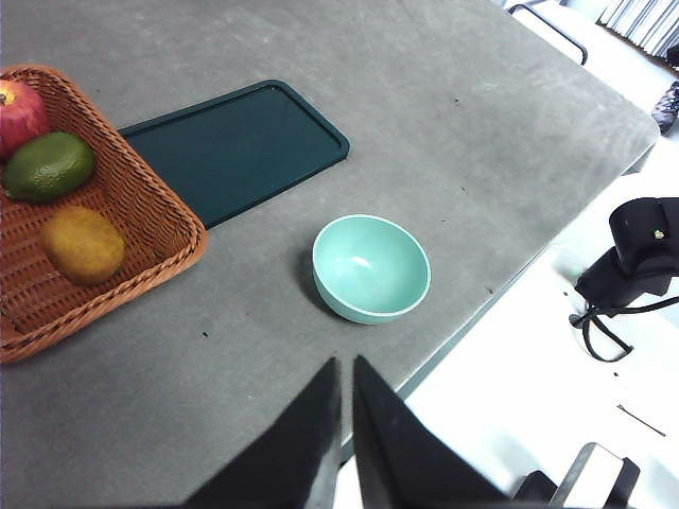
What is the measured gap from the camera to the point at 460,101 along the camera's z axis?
777mm

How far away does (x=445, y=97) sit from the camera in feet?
2.531

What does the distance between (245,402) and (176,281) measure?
137 mm

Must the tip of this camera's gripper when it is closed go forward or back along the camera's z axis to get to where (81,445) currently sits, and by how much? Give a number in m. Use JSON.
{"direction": "forward", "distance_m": 0.243}

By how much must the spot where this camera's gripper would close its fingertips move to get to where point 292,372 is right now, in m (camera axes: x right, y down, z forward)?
(-0.052, 0.078, 0.318)

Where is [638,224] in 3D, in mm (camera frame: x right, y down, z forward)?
(298, -32, 498)

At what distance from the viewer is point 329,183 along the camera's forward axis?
1.951ft

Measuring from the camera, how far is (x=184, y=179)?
0.536 m

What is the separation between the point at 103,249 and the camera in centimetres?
41.0

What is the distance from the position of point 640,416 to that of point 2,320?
60.7 centimetres

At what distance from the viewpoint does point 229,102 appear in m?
0.630

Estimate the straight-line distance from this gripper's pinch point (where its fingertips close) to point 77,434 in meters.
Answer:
0.340

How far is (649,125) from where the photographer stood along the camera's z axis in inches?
35.07

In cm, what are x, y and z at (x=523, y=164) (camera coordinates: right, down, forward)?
(26.2, -13.5, 72.0)

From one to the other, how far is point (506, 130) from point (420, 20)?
0.297 metres

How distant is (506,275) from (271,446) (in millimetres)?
541

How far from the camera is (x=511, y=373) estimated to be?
49.8 cm

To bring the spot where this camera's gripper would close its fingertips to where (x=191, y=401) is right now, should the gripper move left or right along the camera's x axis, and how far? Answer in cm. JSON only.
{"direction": "left", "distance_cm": 13.2}

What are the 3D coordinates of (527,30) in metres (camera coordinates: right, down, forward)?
(0.366, -0.459, 0.986)

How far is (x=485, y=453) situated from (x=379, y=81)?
0.553 metres

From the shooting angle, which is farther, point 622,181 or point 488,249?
point 622,181

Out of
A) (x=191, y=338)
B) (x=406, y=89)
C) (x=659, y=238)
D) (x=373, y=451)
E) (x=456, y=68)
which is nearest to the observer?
(x=373, y=451)

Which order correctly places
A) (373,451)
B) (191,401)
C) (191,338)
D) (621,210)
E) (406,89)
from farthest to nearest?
(406,89), (621,210), (191,338), (191,401), (373,451)

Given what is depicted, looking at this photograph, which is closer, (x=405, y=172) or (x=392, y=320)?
(x=392, y=320)

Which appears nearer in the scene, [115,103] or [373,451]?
[373,451]

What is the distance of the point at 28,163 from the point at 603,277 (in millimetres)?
600

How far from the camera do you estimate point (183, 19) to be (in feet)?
2.339
